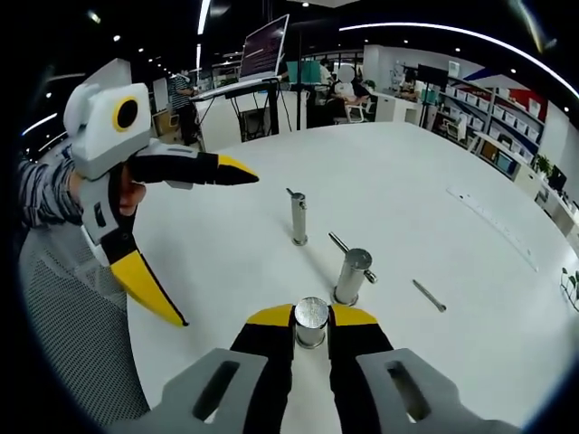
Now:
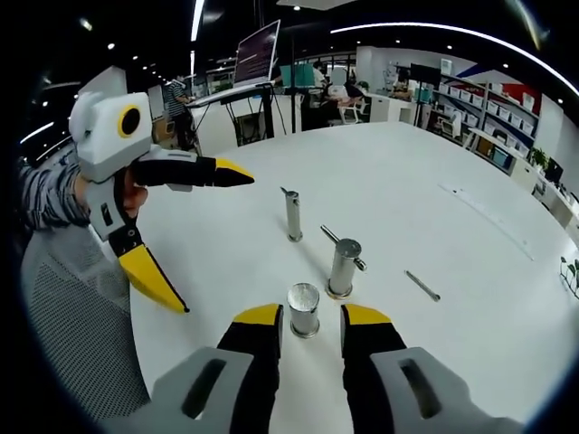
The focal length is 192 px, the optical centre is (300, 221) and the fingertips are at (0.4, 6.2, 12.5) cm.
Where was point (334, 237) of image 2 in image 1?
[343, 246]
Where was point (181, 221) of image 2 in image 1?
[180, 220]
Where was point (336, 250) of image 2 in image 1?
[346, 260]
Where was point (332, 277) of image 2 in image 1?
[338, 285]
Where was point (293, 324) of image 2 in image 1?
[299, 336]
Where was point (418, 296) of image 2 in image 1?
[424, 306]
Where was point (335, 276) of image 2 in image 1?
[342, 285]
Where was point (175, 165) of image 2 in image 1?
[175, 161]
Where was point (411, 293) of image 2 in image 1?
[417, 303]
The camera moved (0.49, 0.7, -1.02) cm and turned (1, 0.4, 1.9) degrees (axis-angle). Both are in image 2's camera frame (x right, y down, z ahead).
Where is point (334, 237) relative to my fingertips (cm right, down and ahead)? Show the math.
Match in image 1: (343, 246)
Lens distortion: small
Without the rotation = (343, 246) rotated by (-1, -0.4, -1.9) degrees = (343, 248)
Shift in y = 248 - 237 = 11 px
Pixels from centre = 248 - 221 = 27 px
Depth = (focal length * move down - pixels from centre * move ahead) / shift = (192 * 0.7 - 27 * (-1.02)) / 11 = (134.4 - (-27.54)) / 11 = 161.94 / 11 = 14.7 cm
Right of the camera = (x - centre x) * depth / focal length = (334 - 300) * 14.7 / 192 = 2.6 cm
Down from the camera = (y - centre y) * depth / focal length = (237 - 221) * 14.7 / 192 = 1.2 cm
Offset = (right, down, depth) - fingertips = (2.6, 1.2, 14.7) - (0.4, 6.2, 12.5) = (2.2, -5.0, 2.2) cm
Is that point where the fingertips would close? no
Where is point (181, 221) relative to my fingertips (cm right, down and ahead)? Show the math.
Match in image 1: (180, 220)
Lens distortion: too large to triangulate
Depth by eye ~ 25.9 cm
Right of the camera ~ -18.7 cm
Down from the camera ~ 0.1 cm
Offset = (right, down, depth) - fingertips = (-18.7, 0.1, 25.9) - (0.4, 6.2, 12.5) = (-19.1, -6.1, 13.4) cm
Is that point where the fingertips would close? no
